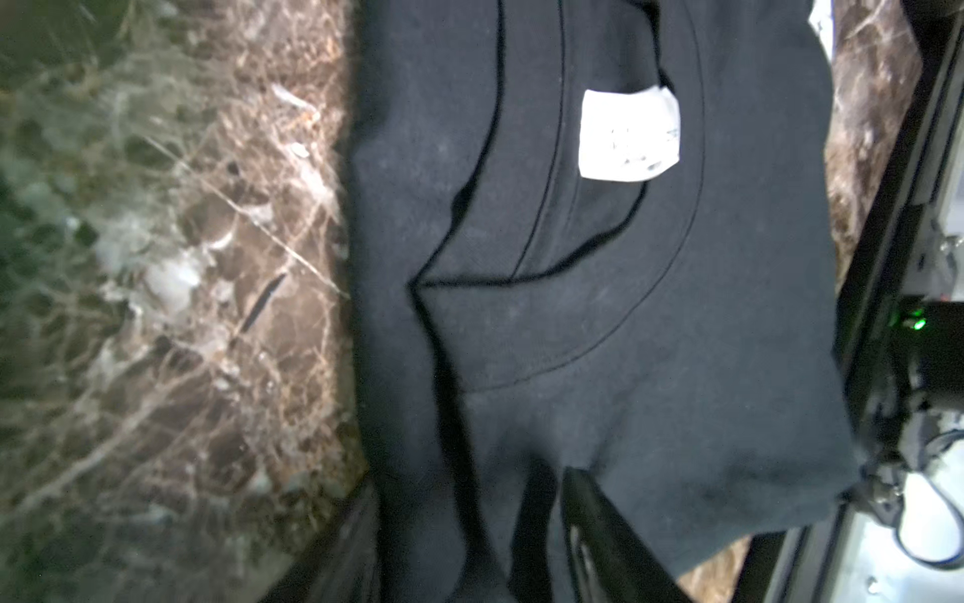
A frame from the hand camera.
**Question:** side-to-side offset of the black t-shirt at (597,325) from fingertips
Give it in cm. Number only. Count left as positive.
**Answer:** -3.7

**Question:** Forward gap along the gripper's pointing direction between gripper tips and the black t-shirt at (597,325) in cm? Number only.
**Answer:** 2.5

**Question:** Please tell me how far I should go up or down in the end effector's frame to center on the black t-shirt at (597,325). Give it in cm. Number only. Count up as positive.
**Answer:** +3.4

